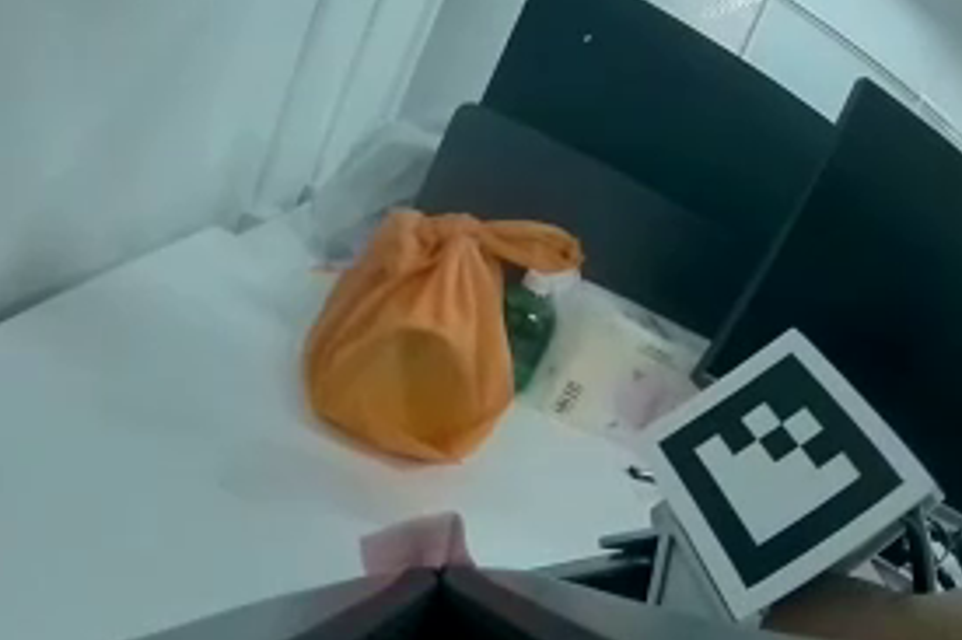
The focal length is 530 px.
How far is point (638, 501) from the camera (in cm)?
46.4
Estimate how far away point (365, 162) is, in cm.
66.9
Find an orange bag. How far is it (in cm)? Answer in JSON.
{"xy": [411, 372], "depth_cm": 34.7}
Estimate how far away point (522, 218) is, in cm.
55.6
